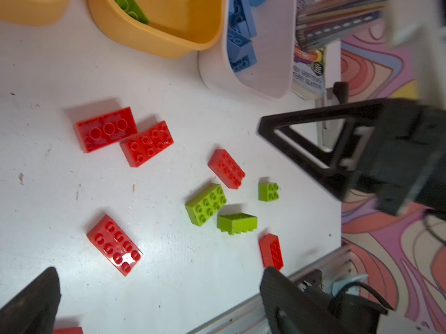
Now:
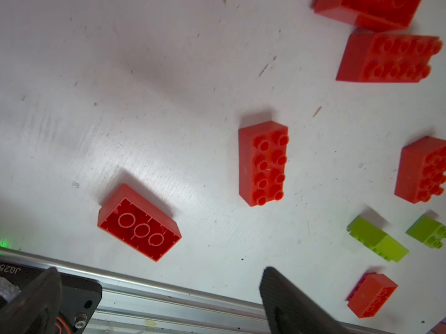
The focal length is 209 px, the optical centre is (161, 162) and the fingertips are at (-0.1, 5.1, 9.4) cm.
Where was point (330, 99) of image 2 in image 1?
[136, 177]
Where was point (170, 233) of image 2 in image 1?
out of view
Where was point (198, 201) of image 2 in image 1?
[91, 298]
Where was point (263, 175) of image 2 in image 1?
[117, 253]
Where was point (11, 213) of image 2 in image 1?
out of view
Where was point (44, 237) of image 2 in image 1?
out of view
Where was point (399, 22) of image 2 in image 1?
[131, 133]
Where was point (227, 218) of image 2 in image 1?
[124, 289]
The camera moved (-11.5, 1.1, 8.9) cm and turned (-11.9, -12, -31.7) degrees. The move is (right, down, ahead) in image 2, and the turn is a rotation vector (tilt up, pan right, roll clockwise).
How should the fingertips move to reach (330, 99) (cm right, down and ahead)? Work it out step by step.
In image 1: (136, 177)
Lens distortion: small
Without the rotation = (136, 177) rotated by (11.9, 12, 31.7) degrees = (186, 132)
Shift in x = 186 - 330 = -144 px
Pixels from centre = 186 - 161 = 25 px
Depth = (focal length * move right - pixels from centre * move ahead) / shift = (209 * (-11.5) - 25 * 8.9) / (-144) = (-2403.5 - 222.5) / (-144) = -2626 / (-144) = 18.2 cm
Right of the camera ≈ 14.8 cm
Down from the camera ≈ -5.1 cm
Offset = (right, down, depth) - fingertips = (14.8, -5.1, 18.2) - (-0.1, 5.1, 9.4) = (14.9, -10.2, 8.8) cm
Would the fingertips close on that exact spot? no
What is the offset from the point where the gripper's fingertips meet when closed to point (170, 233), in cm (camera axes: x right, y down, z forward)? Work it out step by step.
In image 1: out of view, so can't triangulate
Estimated depth ≈ 17.9 cm
Right of the camera ≈ 0.9 cm
Down from the camera ≈ 5.8 cm
Offset = (right, down, depth) - fingertips = (0.9, 5.8, 17.9) - (-0.1, 5.1, 9.4) = (1.0, 0.7, 8.5) cm
Would the fingertips close on that exact spot? no
